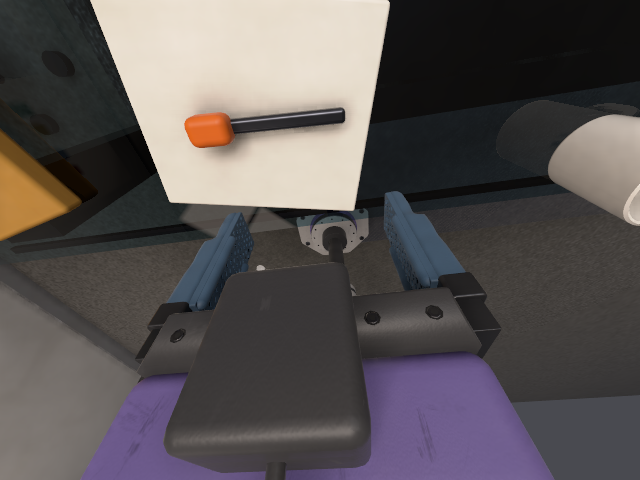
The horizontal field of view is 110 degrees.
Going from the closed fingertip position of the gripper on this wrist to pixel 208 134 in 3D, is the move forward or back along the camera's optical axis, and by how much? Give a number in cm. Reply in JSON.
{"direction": "forward", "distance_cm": 3.9}

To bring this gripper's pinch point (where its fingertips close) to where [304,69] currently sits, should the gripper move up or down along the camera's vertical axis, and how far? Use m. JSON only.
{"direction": "up", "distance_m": 0.129}

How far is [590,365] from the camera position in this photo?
7.492 ft

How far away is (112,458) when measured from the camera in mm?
49

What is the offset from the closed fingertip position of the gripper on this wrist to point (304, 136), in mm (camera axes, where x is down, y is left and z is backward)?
(-88, 12, -65)

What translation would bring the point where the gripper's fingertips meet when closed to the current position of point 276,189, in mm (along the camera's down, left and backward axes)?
(-43, 46, -99)

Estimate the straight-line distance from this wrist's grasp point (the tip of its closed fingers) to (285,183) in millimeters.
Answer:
112

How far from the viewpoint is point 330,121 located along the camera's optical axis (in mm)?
205

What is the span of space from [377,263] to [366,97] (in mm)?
1236

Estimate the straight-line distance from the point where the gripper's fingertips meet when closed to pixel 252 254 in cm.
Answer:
122.4

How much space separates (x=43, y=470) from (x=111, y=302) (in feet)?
3.390

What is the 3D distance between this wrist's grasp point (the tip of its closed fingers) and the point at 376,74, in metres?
0.141

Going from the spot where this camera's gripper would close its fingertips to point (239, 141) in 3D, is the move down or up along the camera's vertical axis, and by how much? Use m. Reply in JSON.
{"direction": "up", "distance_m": 0.084}

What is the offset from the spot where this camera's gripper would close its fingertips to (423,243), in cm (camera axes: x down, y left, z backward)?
(1.6, -5.0, 5.6)

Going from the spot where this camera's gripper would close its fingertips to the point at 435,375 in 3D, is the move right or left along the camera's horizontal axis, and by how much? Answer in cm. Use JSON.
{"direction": "right", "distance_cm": 3.0}

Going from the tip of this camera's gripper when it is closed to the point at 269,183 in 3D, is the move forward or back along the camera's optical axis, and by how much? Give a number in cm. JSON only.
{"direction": "forward", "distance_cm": 9.5}

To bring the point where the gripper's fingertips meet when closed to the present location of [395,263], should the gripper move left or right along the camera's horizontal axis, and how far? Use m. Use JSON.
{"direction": "right", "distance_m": 0.046}

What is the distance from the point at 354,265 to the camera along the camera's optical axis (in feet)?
4.520

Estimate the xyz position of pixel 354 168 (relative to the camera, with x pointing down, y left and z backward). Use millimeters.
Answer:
(-77, -37, -243)

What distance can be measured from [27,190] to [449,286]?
389 mm
